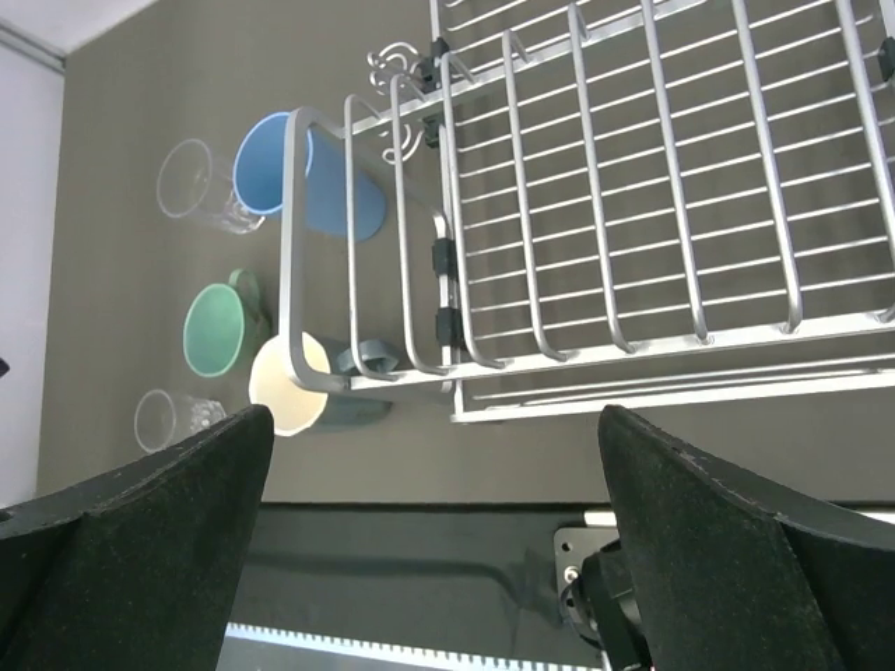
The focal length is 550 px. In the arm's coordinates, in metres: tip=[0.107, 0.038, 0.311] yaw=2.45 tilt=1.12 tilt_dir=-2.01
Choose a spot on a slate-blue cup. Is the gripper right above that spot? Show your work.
Slate-blue cup: pixel (259, 157)
Where the gripper would land: (621, 433)
Offset right in the image ≈ -0.277 m
Offset up in the image ≈ 0.241 m
Image right, in the arm's axes = (cos(yaw), sin(yaw)) = (cos(2.45), sin(2.45)) = (-0.770, 0.638)
Image up, in the arm's axes = (-sin(yaw), cos(yaw)) = (-0.638, -0.770)
Move = offset right × image right + offset up × image up = -0.277 × (-0.770, 0.638) + 0.241 × (-0.638, -0.770) = (0.060, -0.362) m
New position = tip + move = (0.107, 0.038) + (0.060, -0.362) = (0.167, -0.324) m
Length of the move = √(0.060² + (-0.362)²) = 0.367 m
Lined up (within 0.02 m)? 0.367 ≥ 0.02, so no
